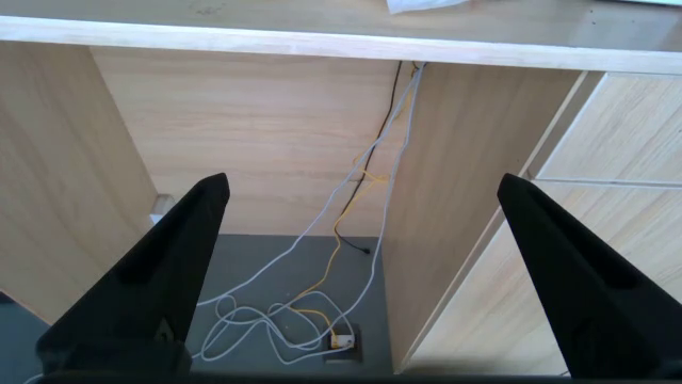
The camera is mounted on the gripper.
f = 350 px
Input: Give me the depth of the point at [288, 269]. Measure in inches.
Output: 47.0 inches
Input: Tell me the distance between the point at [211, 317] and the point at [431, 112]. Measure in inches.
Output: 34.0 inches
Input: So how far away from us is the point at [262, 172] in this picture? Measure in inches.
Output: 41.5 inches
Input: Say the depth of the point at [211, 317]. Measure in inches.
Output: 43.0 inches
